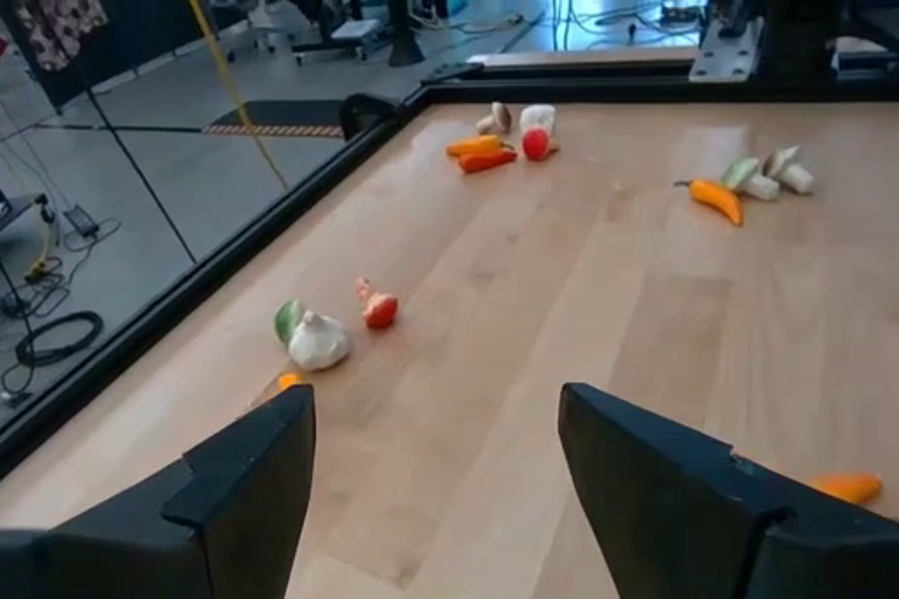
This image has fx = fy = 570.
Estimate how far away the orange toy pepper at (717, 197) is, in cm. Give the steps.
Physical span ≈ 4.7 cm
Opposite edges: (689, 180), (743, 213)
Span in pixels = √((743 - 689)² + (213 - 180)²) = 63 px
Distance from the camera = focal length × physical span / span in pixels = 570 × 4.7 / 63 = 42.5 cm
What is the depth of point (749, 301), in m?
0.326
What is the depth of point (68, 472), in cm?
32.8
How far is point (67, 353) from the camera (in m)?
1.931
